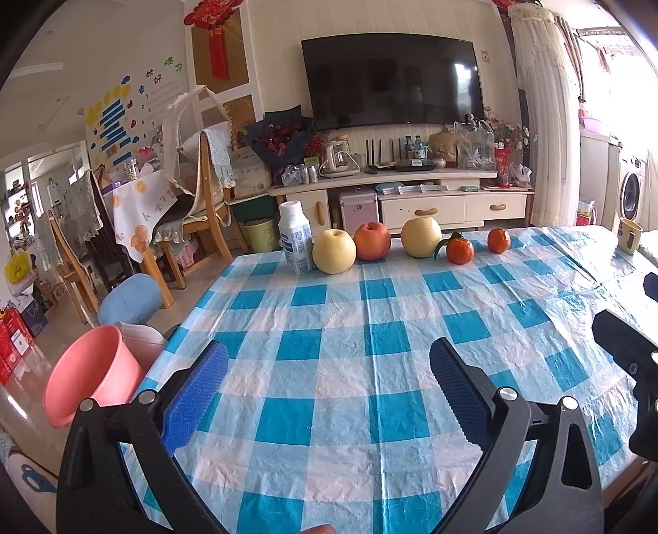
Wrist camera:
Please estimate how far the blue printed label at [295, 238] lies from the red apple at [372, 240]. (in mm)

141 millimetres.

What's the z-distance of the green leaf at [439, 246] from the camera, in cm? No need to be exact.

45 centimetres.

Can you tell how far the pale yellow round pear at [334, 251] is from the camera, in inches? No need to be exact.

17 inches.

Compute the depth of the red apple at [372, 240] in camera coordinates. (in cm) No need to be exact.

46 centimetres.

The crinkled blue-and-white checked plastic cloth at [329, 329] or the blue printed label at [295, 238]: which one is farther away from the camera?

The blue printed label.

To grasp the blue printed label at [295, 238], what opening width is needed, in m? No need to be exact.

0.05 metres.

